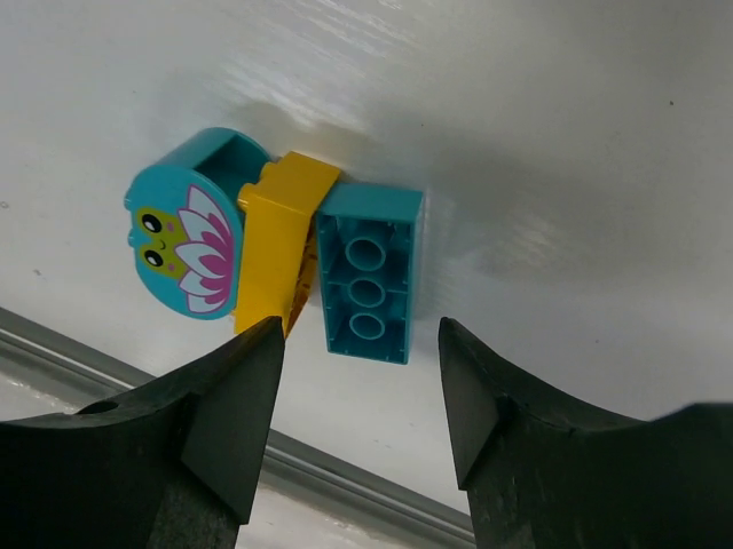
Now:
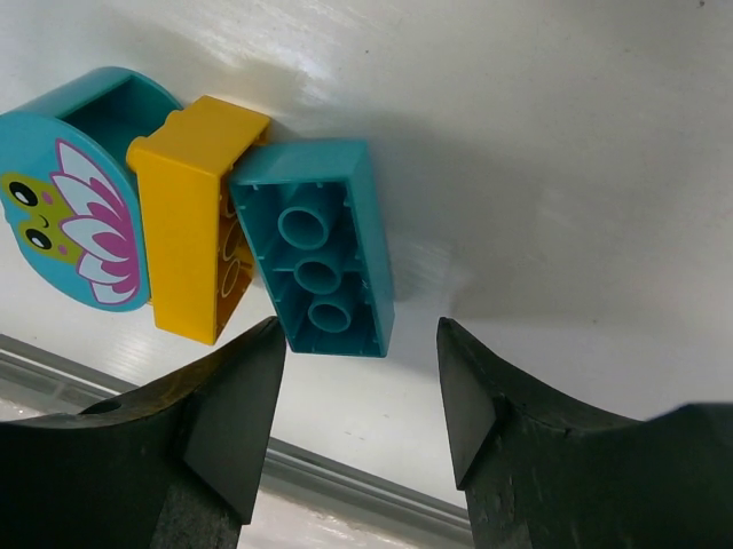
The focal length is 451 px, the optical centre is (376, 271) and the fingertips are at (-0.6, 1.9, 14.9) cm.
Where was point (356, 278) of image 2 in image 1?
[399, 298]
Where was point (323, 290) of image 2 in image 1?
[368, 304]
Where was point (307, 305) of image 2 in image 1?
[349, 314]
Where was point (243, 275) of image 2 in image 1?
[302, 294]
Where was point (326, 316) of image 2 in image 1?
[364, 324]
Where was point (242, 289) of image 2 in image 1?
[301, 306]
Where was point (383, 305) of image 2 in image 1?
[413, 320]
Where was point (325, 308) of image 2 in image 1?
[365, 318]
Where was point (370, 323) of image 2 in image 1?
[401, 334]
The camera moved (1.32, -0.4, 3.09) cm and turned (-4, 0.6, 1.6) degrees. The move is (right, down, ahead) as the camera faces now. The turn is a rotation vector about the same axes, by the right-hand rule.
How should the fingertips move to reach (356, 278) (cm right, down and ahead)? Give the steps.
Match in image 1: (399, 298)
Lens distortion: small
Without the rotation = (399, 298) rotated by (4, -0.6, -1.6) degrees = (395, 266)
Shift in x = 395 - 356 = 39 px
Pixels from centre = 395 - 376 = 19 px
Depth = (focal length * move right - pixels from centre * move ahead) / shift = (451 * 1.32 - 19 * 3.09) / 39 = (595.32 - 58.71) / 39 = 536.61 / 39 = 13.8 cm
Right of the camera = (x - centre x) * depth / focal length = (356 - 376) * 13.8 / 451 = -0.6 cm
Down from the camera = (y - centre y) * depth / focal length = (278 - 271) * 13.8 / 451 = 0.2 cm
Offset = (right, down, depth) - fingertips = (-0.6, 0.2, 13.8) - (-0.6, 1.9, 14.9) = (0.0, -1.7, -1.1) cm
Between the fingers? no
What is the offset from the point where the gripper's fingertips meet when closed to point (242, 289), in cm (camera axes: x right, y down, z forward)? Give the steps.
Match in image 1: (301, 306)
Lens distortion: small
Without the rotation = (301, 306) rotated by (4, -0.6, -1.6) degrees = (297, 277)
Shift in x = 297 - 242 = 55 px
Pixels from centre = 297 - 376 = -79 px
Depth = (focal length * move right - pixels from centre * move ahead) / shift = (451 * 1.32 - (-79) * 3.09) / 55 = (595.32 - (-244.11)) / 55 = 839.43 / 55 = 15.3 cm
Right of the camera = (x - centre x) * depth / focal length = (242 - 376) * 15.3 / 451 = -4.5 cm
Down from the camera = (y - centre y) * depth / focal length = (289 - 271) * 15.3 / 451 = 0.6 cm
Offset = (right, down, depth) - fingertips = (-4.5, 0.6, 15.3) - (-0.6, 1.9, 14.9) = (-3.9, -1.3, 0.4) cm
Between the fingers? maybe
